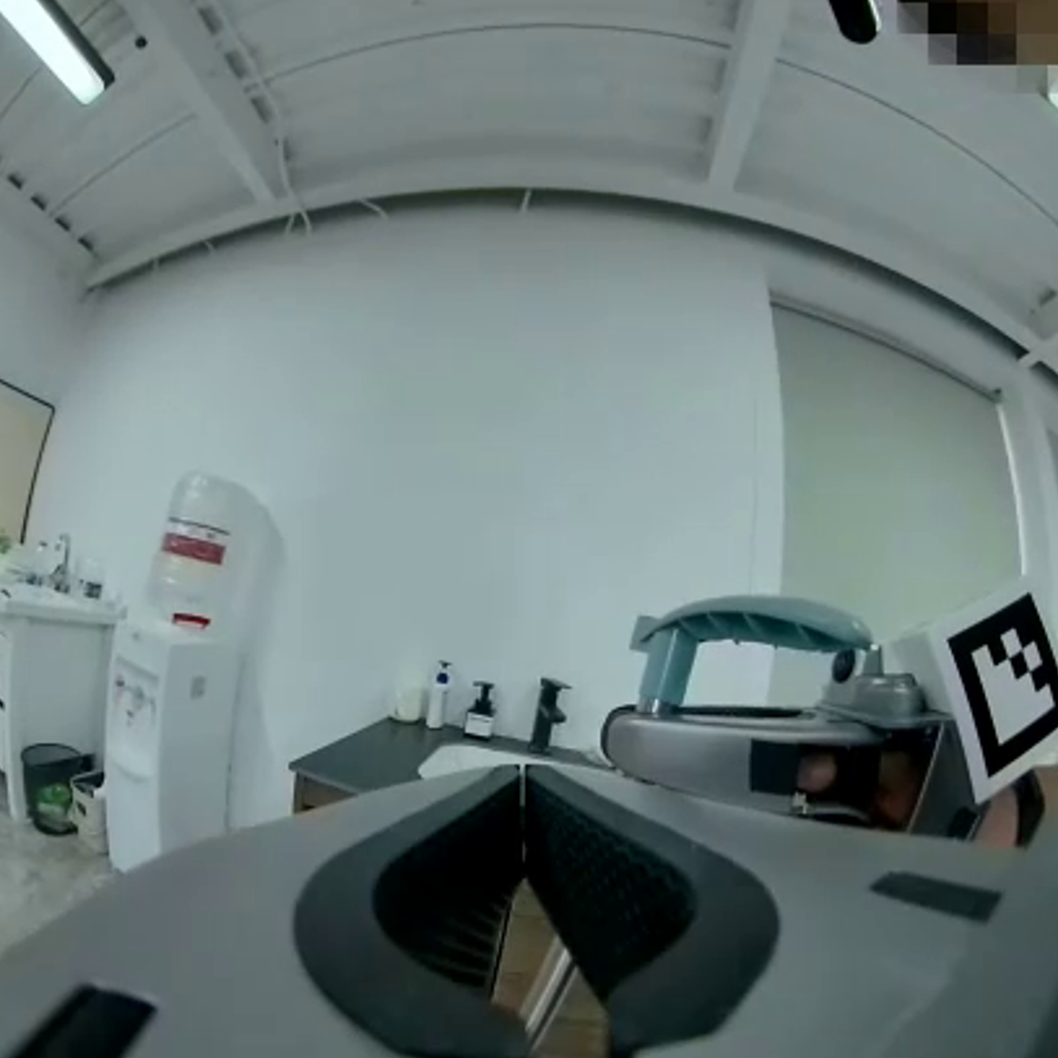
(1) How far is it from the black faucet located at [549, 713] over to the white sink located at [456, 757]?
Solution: That's roughly 23.6cm.
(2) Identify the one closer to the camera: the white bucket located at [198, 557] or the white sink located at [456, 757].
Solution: The white sink, I think.
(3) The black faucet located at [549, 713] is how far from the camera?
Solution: 87.8cm from the camera.
